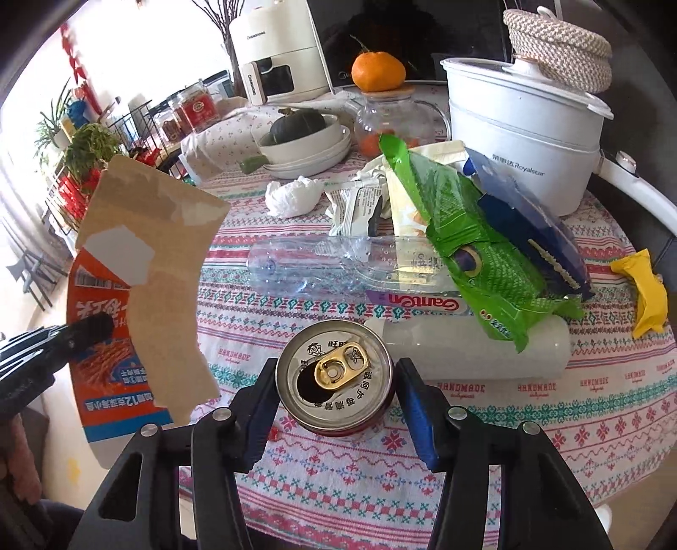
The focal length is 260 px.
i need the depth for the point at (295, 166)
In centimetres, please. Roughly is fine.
38 centimetres.
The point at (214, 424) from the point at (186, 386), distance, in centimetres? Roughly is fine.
14 centimetres.
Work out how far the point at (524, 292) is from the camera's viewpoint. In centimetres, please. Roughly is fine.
13 centimetres.
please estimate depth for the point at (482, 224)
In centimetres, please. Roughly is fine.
14 centimetres.
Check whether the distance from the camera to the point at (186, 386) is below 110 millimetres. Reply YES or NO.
NO.
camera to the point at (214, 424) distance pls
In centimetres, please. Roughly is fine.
7 centimetres.
